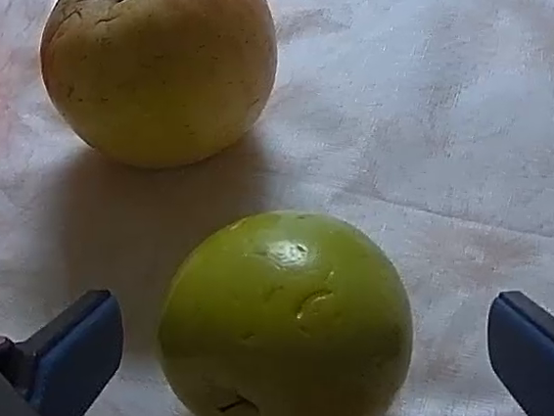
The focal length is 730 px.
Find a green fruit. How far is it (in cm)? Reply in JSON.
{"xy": [286, 319], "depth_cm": 12.2}
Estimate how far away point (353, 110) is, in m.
0.244
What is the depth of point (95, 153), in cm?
23.6
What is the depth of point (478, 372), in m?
0.173
